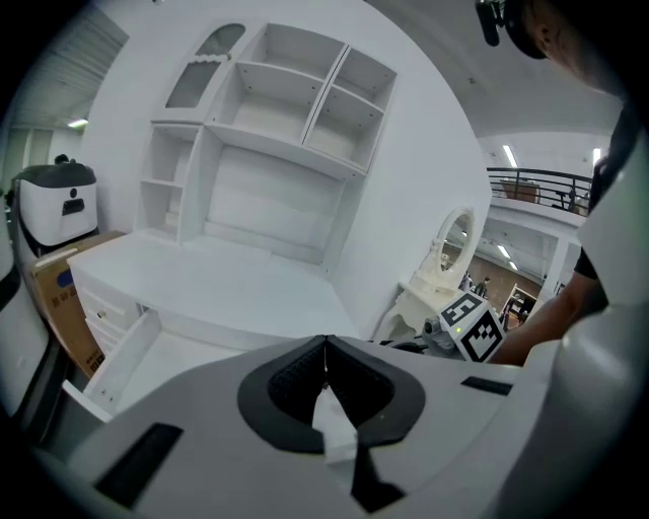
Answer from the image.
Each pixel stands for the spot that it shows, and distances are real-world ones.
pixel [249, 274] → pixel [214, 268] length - 13.3 cm.
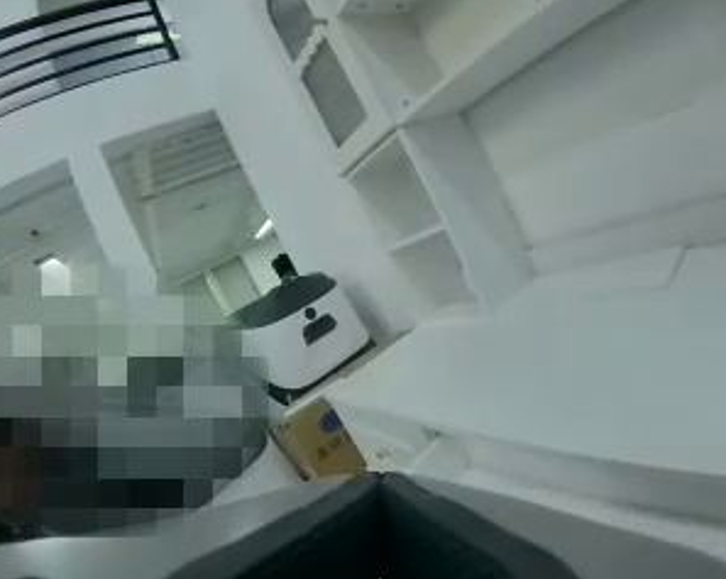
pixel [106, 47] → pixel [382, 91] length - 278.8 cm.
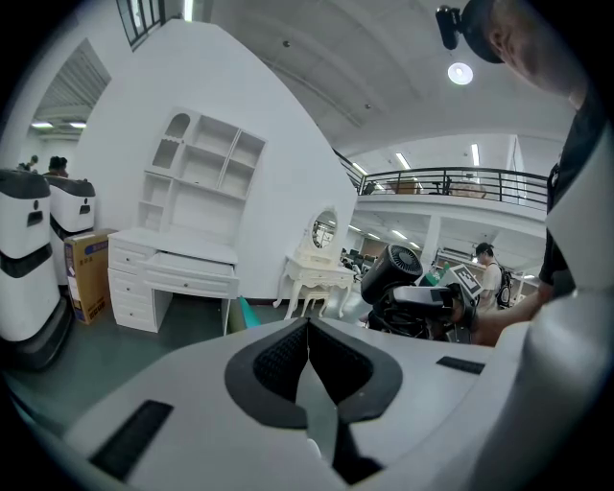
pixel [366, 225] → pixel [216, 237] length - 597.6 cm.
